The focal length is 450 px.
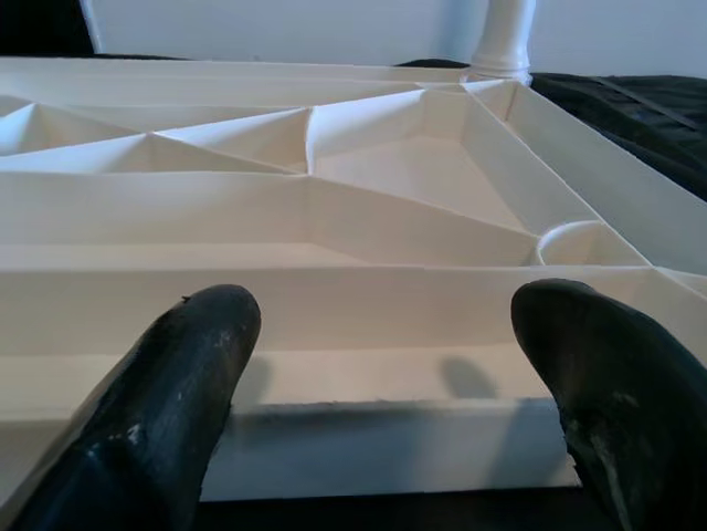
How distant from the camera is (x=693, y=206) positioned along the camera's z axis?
0.166m

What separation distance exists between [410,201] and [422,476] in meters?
0.099

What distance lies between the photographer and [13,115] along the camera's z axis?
22.4 centimetres

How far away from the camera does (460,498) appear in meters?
0.125

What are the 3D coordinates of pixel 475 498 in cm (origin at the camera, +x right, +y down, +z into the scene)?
(3.4, 6.7, 12.4)

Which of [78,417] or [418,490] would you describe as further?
[418,490]

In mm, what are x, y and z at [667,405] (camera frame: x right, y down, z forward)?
(43, 20, 60)

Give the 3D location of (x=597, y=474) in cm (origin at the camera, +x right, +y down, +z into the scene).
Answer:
(3.9, 3.4, 7.1)

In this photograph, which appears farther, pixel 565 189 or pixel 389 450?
pixel 565 189

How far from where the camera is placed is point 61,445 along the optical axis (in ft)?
0.182

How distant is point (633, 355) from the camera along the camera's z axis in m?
0.067

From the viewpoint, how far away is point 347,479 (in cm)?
11.5

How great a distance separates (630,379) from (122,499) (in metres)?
0.073

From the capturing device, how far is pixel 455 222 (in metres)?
0.169

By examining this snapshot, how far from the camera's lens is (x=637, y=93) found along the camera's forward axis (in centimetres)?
47.0

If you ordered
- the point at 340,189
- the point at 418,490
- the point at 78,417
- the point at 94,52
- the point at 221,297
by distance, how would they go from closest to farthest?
the point at 78,417 < the point at 221,297 < the point at 418,490 < the point at 340,189 < the point at 94,52

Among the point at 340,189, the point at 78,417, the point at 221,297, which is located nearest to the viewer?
the point at 78,417

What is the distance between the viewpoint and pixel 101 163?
19.9 centimetres

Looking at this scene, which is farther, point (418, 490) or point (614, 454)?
point (418, 490)

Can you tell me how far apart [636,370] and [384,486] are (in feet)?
0.256

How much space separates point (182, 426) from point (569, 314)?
6.9 centimetres

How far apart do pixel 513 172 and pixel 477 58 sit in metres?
0.203

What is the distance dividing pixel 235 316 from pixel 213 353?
0.013m
